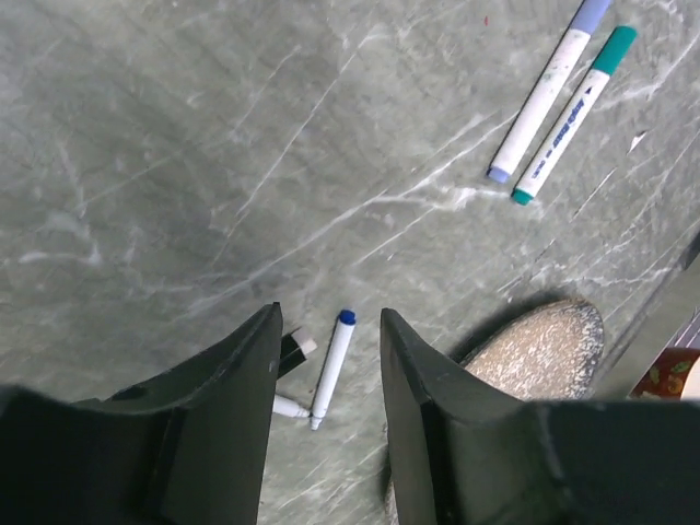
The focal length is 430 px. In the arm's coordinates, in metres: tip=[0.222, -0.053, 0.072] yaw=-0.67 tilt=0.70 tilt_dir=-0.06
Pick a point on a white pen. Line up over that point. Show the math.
White pen: pixel (346, 319)
Going straight down, the gripper lands at: (257, 248)
Offset right in the picture ≈ 0.044 m
Offset up in the picture ≈ -0.054 m
Picture right, in the arm's axes = (cos(yaw), sin(yaw)) = (cos(-0.67), sin(-0.67)) = (0.784, -0.621)
Picture up, in the arm's axes = (-sin(yaw), cos(yaw)) = (0.621, 0.784)
Move = offset right × picture right + offset up × picture up = 0.044 × (0.784, -0.621) + (-0.054) × (0.621, 0.784) = (0.001, -0.070) m
Goal = tip + move = (0.222, -0.053) + (0.001, -0.070) = (0.223, -0.123) m
Distance to move = √(0.001² + (-0.070)²) = 0.070 m
Lined up before moving (within 0.02 m)? 0.070 ≥ 0.02, so no
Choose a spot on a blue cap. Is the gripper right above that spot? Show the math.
Blue cap: pixel (586, 19)
Going straight down, the gripper lands at: (257, 248)
Offset right in the picture ≈ 0.198 m
Offset up in the picture ≈ 0.094 m
Picture right, in the arm's axes = (cos(yaw), sin(yaw)) = (cos(-0.67), sin(-0.67)) = (0.784, -0.621)
Picture up, in the arm's axes = (-sin(yaw), cos(yaw)) = (0.621, 0.784)
Move = offset right × picture right + offset up × picture up = 0.198 × (0.784, -0.621) + 0.094 × (0.621, 0.784) = (0.214, -0.049) m
Goal = tip + move = (0.222, -0.053) + (0.214, -0.049) = (0.436, -0.102) m
Distance to move = √(0.214² + (-0.049)²) = 0.220 m
Lined up (within 0.02 m)? 0.220 ≥ 0.02, so no
